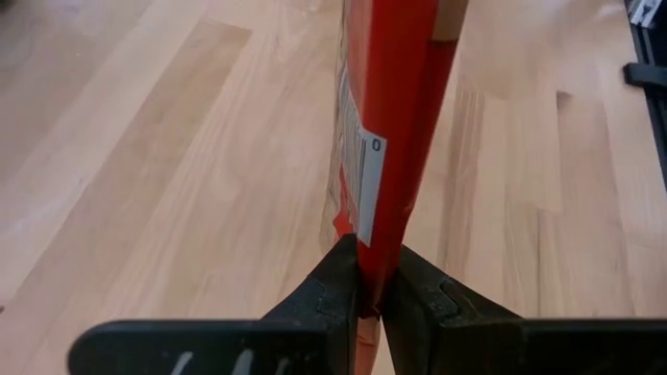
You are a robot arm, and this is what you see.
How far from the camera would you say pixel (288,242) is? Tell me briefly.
About 22.6 cm from the camera.
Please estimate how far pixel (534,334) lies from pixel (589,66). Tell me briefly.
Roughly 41.1 cm.
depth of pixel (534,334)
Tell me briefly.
3.5 cm, roughly.
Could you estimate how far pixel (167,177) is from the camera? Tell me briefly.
Roughly 23.5 cm from the viewpoint.
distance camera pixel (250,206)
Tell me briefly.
Approximately 23.3 cm.
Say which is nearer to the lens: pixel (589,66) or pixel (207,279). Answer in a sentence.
It looks like pixel (207,279) is nearer.
